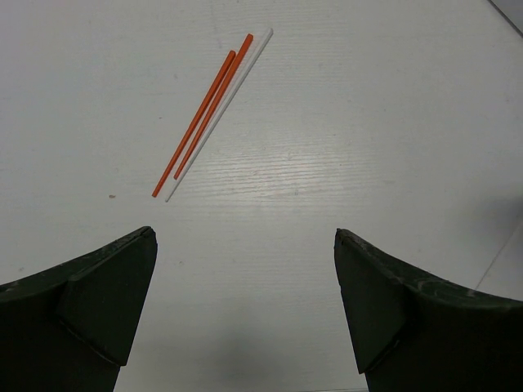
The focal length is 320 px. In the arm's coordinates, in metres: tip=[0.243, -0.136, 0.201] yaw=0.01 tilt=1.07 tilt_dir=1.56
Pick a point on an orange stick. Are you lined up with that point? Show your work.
Orange stick: at (222, 73)
Where the gripper would land if lowered vertically: (244, 248)
Offset right in the image ~ -0.026 m
Offset up in the image ~ 0.197 m
Image right, in the arm's axes = (cos(yaw), sin(yaw)) = (cos(0.01), sin(0.01)) = (1.000, 0.010)
Image up, in the arm's axes = (-sin(yaw), cos(yaw)) = (-0.010, 1.000)
Move = offset right * image right + offset up * image up = -0.026 * (1.000, 0.010) + 0.197 * (-0.010, 1.000) = (-0.028, 0.197) m
Goal = tip + move = (0.243, -0.136) + (-0.028, 0.197) = (0.215, 0.061) m
Distance to move = sqrt((-0.028)**2 + 0.197**2) = 0.199 m
Lined up (within 0.02 m)? 0.199 >= 0.02, so no
